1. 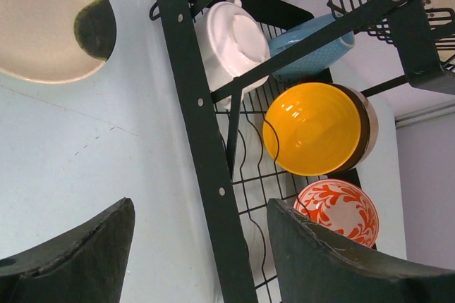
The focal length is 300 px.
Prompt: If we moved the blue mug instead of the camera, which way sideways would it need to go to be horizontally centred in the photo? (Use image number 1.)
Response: left

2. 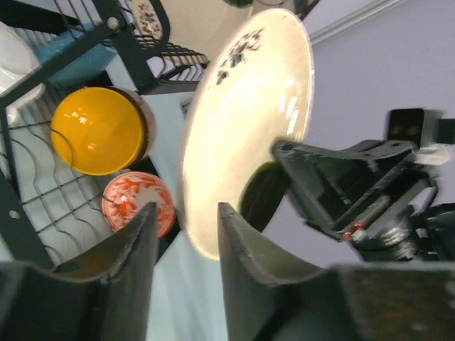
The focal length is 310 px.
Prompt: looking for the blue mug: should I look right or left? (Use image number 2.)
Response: left

